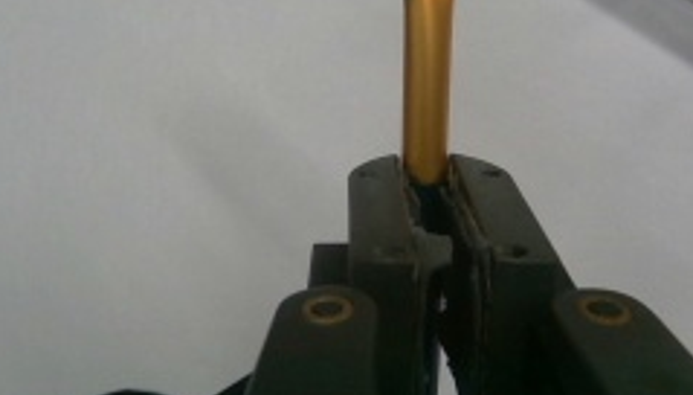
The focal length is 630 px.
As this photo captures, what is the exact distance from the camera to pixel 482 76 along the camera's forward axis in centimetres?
21.3

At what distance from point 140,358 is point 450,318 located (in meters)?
0.127

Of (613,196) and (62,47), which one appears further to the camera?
(62,47)

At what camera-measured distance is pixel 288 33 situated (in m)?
0.229

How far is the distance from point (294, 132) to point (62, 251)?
0.083 m

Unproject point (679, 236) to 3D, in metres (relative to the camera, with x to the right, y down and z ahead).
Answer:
(0.099, 0.012, 0.185)

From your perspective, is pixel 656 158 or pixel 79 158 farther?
pixel 79 158

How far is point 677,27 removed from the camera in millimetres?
214

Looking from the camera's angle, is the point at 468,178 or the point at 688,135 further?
the point at 688,135

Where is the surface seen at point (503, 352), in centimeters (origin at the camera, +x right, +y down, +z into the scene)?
(1.9, 1.9, 7.5)

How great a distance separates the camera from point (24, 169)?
0.216 m

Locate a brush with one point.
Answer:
[427,53]

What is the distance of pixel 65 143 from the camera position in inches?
8.62

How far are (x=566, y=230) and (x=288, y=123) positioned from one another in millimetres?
96

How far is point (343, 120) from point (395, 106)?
1.8cm

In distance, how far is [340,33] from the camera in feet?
0.743

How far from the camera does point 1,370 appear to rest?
0.618ft

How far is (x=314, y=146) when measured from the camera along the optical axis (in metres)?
0.209
